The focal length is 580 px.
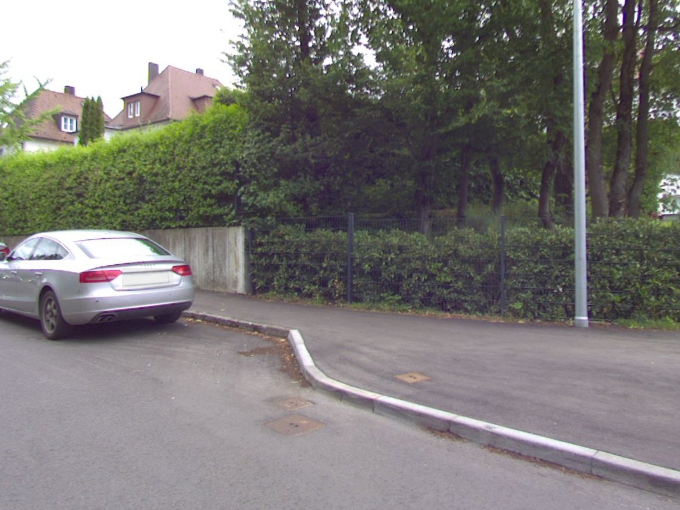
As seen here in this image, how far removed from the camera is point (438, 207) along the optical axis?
1205 cm

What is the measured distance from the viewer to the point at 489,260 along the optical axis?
29.6 ft

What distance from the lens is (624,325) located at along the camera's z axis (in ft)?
26.1

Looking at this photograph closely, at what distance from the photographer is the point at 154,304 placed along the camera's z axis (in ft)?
24.5

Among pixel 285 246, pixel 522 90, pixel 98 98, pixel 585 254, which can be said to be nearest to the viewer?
pixel 585 254

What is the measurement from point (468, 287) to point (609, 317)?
7.11ft

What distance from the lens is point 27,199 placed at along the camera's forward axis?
57.5ft

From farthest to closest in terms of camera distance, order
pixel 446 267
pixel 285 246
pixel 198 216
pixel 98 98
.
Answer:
pixel 98 98, pixel 198 216, pixel 285 246, pixel 446 267

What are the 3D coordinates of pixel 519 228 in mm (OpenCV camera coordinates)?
(3111, -447, 9892)

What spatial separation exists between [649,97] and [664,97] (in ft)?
2.01

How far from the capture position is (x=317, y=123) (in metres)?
11.9

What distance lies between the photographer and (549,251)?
327 inches

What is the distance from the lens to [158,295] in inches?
296

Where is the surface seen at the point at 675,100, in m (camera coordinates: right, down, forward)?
(7.95, -3.55, 13.31)

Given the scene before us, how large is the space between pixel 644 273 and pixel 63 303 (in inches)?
305

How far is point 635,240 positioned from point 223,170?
289 inches

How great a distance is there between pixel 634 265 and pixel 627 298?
1.59 ft

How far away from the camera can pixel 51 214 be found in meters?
16.6

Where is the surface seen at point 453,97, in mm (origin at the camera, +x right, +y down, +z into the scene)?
(1908, -2589, 9550)

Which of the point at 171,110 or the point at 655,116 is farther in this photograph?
the point at 171,110

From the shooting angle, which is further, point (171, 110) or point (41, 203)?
point (171, 110)

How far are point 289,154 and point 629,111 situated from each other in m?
8.74
